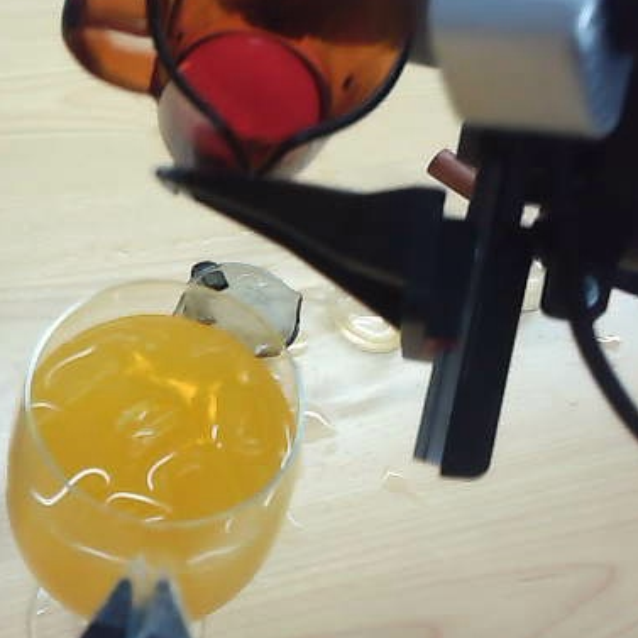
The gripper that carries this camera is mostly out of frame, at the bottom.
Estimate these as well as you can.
The amber measuring cup is on the left or the right of the end effector? -> Right
which way in the cam pic up or down so the jaws face the amber measuring cup -> Up
How far ahead of the fingertips is the amber measuring cup, measured along the gripper's pointing direction? -> 142 mm
